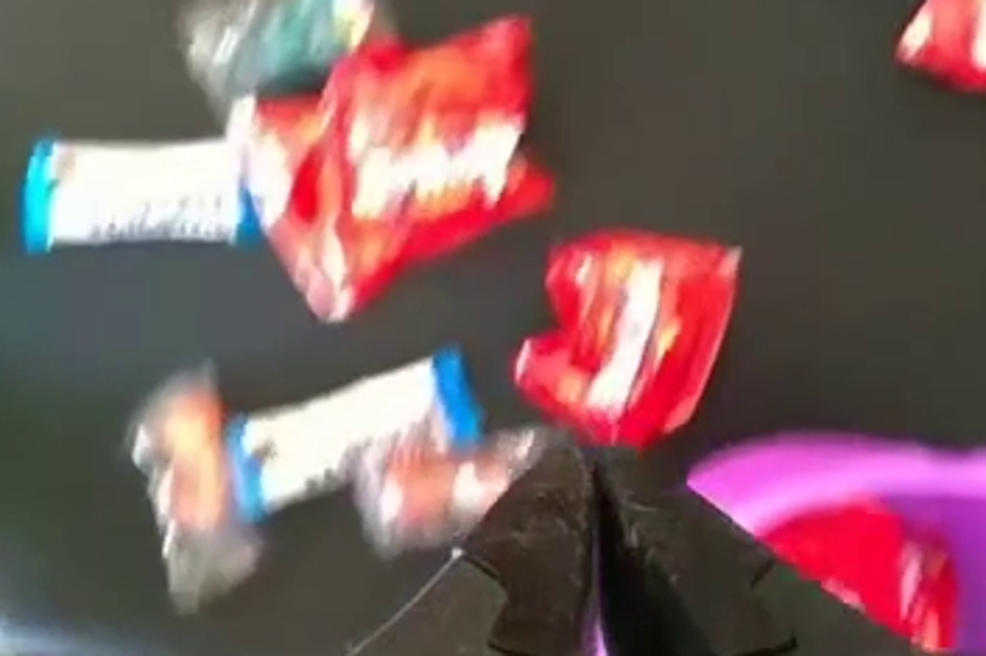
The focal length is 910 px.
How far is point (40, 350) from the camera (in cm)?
34.7
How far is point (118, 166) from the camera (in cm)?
33.8
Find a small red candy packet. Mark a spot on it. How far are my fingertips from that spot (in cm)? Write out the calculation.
Where the fingertips would meet: at (598, 488), depth ≈ 11.0 cm
Small red candy packet: at (641, 286), depth ≈ 32.5 cm
Forward = object depth - fingertip depth = 32.5 - 11.0 = 21.5 cm
Right of the fingertips ≈ 3.5 cm
Down from the fingertips ≈ -3.5 cm
Total distance = sqrt(forward^2 + right^2 + down^2) = sqrt(21.5^2 + 3.5^2 + (-3.5)^2) = 22.1 cm
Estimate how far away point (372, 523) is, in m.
0.342
